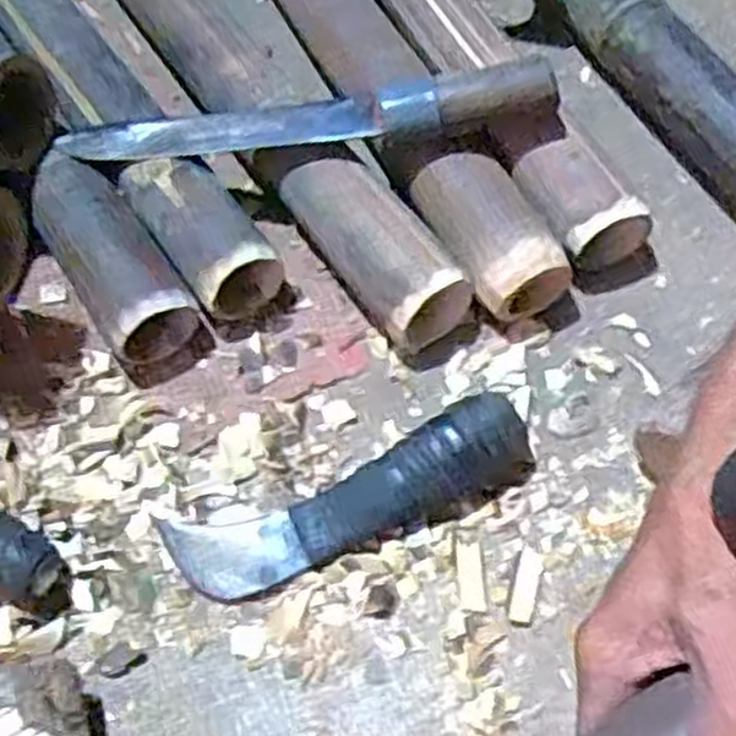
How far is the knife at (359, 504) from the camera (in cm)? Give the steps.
Edge pixels: (176, 568), (526, 428)
True size across the view ~ 21.0 cm
Apparent size = sqrt((526 - 176)**2 + (568 - 428)**2) = 377 px
Focal length ~ 930 px
Depth = focal length * true size / apparent size = 930 * 21.0 / 377 = 51.8 cm
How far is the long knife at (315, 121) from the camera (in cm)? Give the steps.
Edge pixels: (68, 156), (556, 77)
True size across the view ~ 32.1 cm
Apparent size = sqrt((556 - 68)**2 + (156 - 77)**2) = 494 px
Depth = focal length * true size / apparent size = 930 * 32.1 / 494 = 60.4 cm
